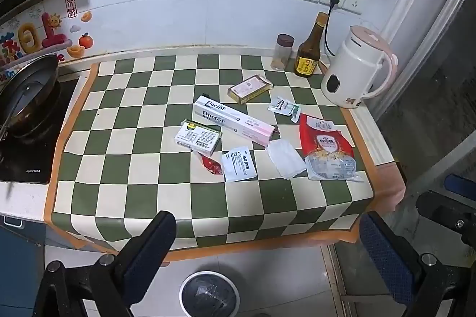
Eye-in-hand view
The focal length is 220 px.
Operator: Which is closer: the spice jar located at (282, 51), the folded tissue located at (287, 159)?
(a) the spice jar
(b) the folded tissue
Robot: b
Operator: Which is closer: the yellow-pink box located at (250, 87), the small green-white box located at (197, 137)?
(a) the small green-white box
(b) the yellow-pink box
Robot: a
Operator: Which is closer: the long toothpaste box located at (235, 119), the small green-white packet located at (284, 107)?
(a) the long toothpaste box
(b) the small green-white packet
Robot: a
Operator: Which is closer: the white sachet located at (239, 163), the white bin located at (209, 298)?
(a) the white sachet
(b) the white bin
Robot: a
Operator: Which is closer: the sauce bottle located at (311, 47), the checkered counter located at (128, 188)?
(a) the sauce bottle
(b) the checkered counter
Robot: b
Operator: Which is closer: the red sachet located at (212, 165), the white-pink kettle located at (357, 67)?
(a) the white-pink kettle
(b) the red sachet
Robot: b
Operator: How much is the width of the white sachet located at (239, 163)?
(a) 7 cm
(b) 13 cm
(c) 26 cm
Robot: a
